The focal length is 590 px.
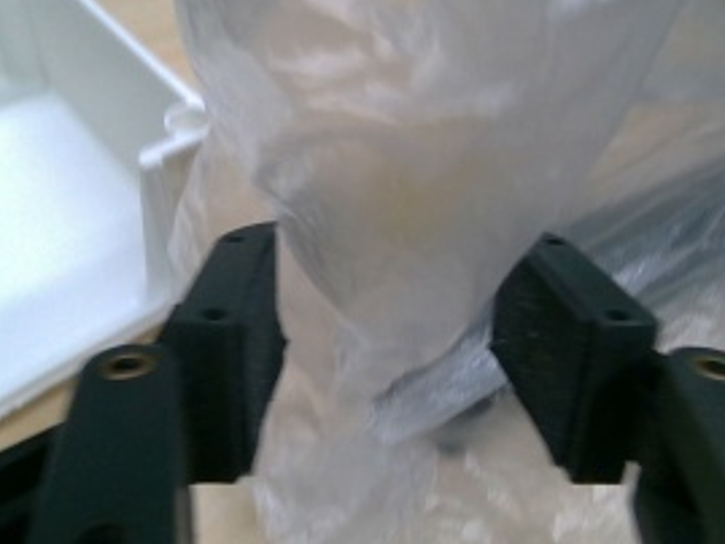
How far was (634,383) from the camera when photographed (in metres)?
0.079

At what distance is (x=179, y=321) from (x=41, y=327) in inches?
7.72

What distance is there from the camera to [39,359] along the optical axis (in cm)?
22.9

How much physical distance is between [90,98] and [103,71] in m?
0.034

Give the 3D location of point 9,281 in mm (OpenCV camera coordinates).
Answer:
(-153, 4, 248)

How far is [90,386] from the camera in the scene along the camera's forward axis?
0.068m

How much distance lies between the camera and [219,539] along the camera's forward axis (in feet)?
0.654

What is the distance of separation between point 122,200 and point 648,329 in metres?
0.261

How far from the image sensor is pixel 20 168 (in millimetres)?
287

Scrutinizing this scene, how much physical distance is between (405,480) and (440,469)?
1.6 cm

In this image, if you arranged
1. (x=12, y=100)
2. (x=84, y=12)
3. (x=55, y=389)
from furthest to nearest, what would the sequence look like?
(x=12, y=100)
(x=84, y=12)
(x=55, y=389)

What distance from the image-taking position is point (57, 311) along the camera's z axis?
0.243m

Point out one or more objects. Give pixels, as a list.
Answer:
- bag [424,203]

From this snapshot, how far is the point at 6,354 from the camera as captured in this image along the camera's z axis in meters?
0.228

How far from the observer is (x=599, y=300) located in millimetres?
83

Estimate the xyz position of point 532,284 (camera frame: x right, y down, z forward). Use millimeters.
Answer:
(27, 2, 95)

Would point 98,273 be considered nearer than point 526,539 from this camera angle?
No

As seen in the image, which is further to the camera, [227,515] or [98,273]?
[98,273]
